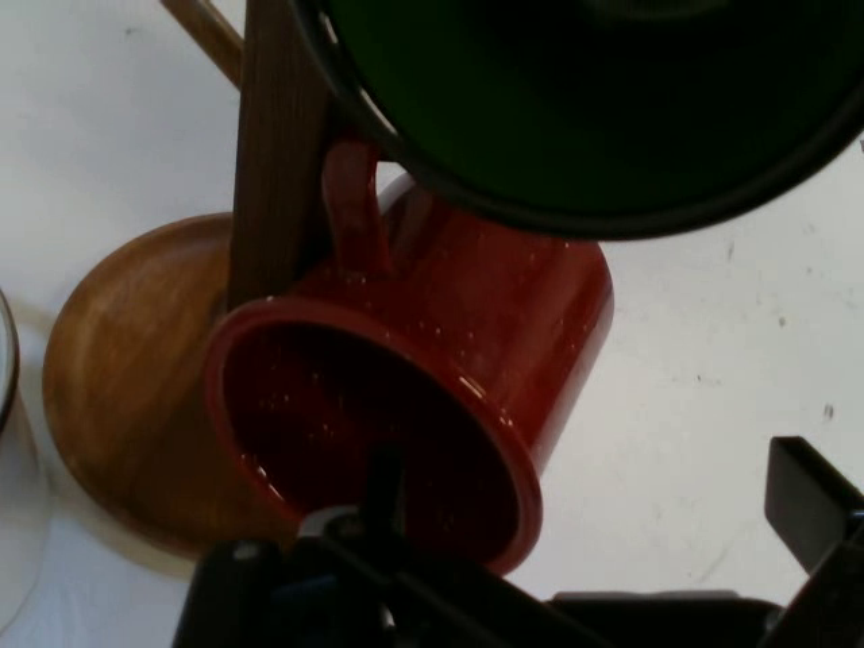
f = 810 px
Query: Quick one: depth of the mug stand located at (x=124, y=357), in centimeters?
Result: 30 cm
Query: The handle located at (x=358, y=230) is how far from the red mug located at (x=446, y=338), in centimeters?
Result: 4 cm
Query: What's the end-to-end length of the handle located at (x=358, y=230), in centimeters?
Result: 3 cm
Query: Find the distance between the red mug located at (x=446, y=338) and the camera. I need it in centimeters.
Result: 19 cm
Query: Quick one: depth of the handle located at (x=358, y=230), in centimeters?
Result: 20 cm
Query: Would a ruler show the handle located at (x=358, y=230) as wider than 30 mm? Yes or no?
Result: no
